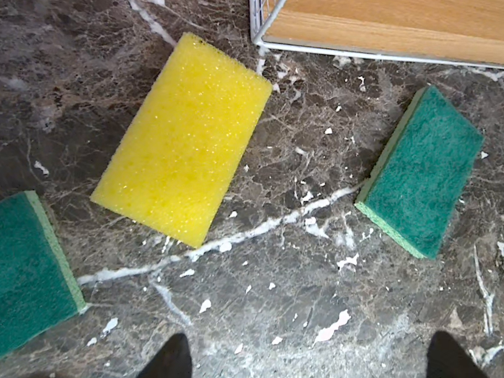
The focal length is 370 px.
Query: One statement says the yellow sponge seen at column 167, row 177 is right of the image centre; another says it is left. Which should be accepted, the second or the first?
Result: The second.
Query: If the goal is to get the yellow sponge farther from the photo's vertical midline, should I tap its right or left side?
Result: Right.
